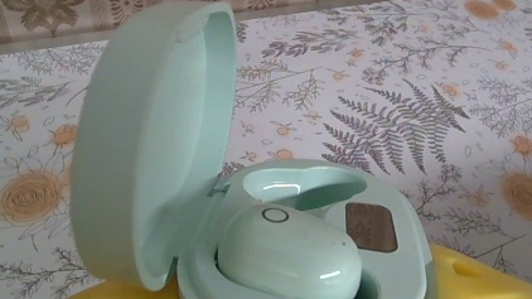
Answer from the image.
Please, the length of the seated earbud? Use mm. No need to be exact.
20
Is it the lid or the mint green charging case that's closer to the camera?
lid
